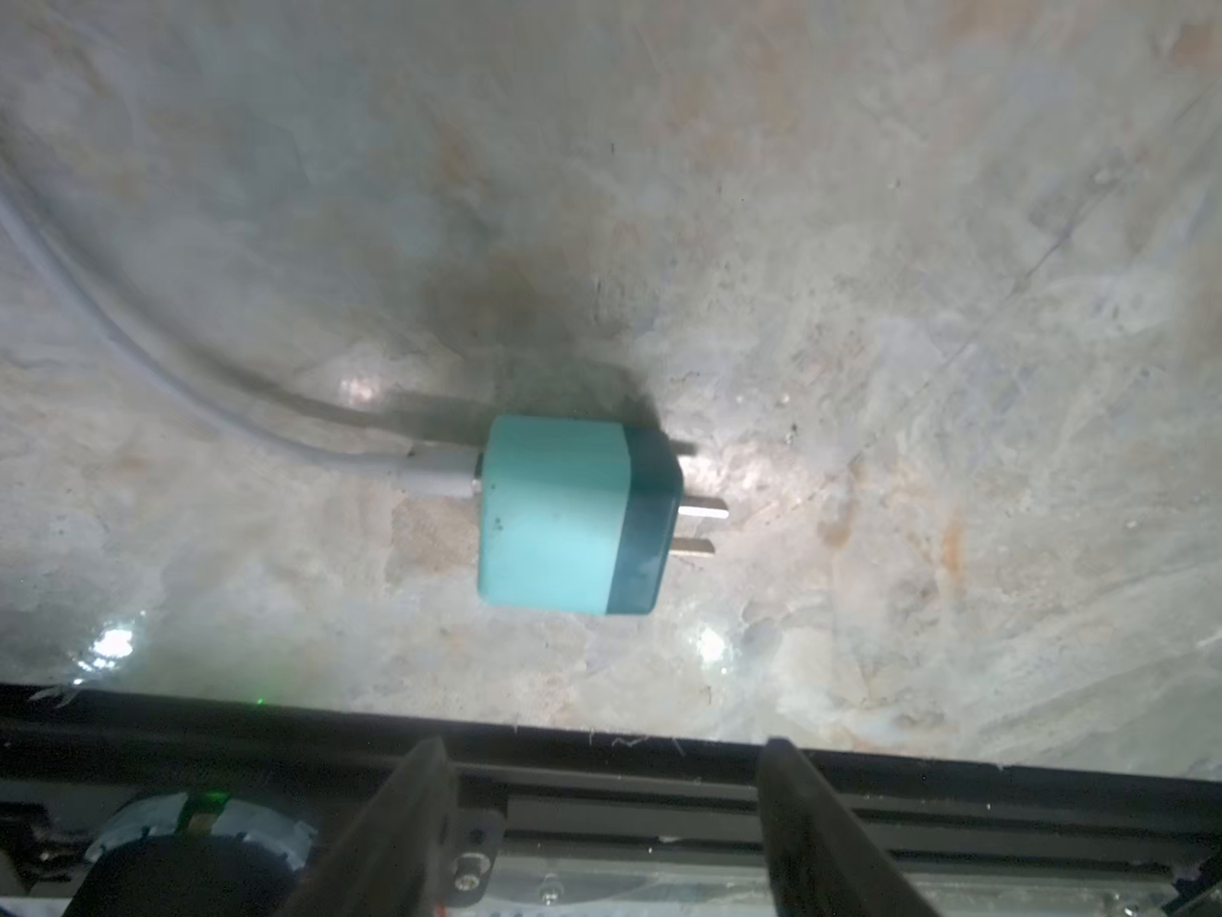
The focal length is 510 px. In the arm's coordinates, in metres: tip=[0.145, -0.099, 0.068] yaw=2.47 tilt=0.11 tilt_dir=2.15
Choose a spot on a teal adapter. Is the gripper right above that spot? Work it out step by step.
Teal adapter: at (567, 515)
Where the gripper would land: (585, 593)
Offset right in the picture ~ -0.003 m
Offset up in the picture ~ 0.023 m
Picture right, in the arm's axes = (cos(yaw), sin(yaw)) = (cos(2.47), sin(2.47)) = (-0.783, 0.622)
Picture up, in the arm's axes = (-sin(yaw), cos(yaw)) = (-0.622, -0.783)
Move = offset right * picture right + offset up * picture up = -0.003 * (-0.783, 0.622) + 0.023 * (-0.622, -0.783) = (-0.012, -0.020) m
New position = tip + move = (0.145, -0.099) + (-0.012, -0.020) = (0.133, -0.119) m
Distance to move = sqrt((-0.012)**2 + (-0.020)**2) = 0.023 m
Lined up (within 0.02 m)? 0.023 >= 0.02, so no
